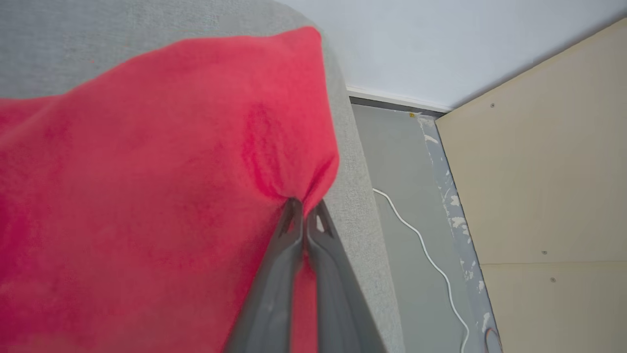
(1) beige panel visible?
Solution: Yes
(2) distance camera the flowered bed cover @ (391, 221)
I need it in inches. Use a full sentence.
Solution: I don't see the flowered bed cover anywhere in the frame.
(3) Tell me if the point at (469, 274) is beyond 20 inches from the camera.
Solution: Yes
